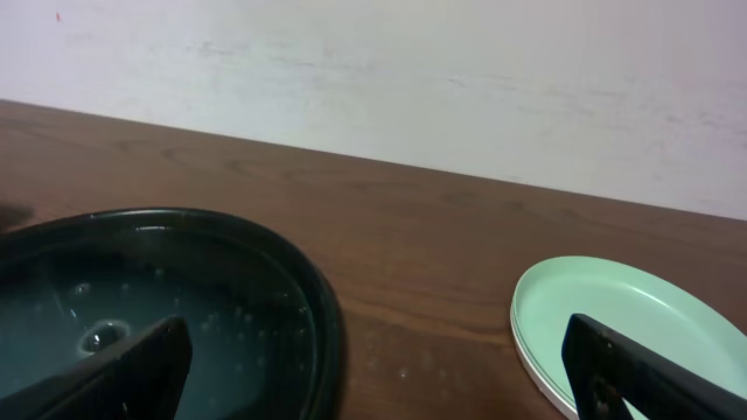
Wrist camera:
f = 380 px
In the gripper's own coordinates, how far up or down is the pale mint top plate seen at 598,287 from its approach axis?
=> It's 14.5 cm down.
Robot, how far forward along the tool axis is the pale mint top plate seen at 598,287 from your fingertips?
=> 22.3 cm more.
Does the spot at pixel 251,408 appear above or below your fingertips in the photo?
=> The spot at pixel 251,408 appears below the fingertips in the photo.
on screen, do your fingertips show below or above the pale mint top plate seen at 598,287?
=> The fingertips appear below the pale mint top plate seen at 598,287 in the frame.
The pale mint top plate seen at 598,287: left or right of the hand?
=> That's right.
